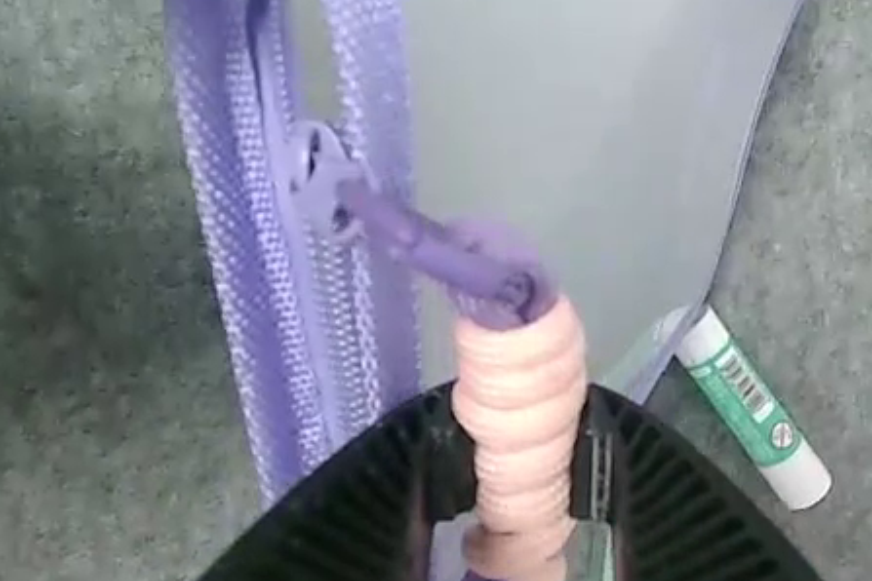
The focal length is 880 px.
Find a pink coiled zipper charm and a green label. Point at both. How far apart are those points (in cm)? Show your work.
Pink coiled zipper charm: pixel (517, 355), depth ≈ 11.6 cm
Green label: pixel (750, 408), depth ≈ 31.8 cm
Difference in the image plane ≈ 8.5 cm
Depth difference = 31.8 − 11.6 = 20.2 cm
Distance = √(difference in the image plane² + depth difference²) = √(8.5² + 20.2²) = 21.9 cm
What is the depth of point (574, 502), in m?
0.12
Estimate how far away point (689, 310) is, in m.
0.32
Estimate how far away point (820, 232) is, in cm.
34.6
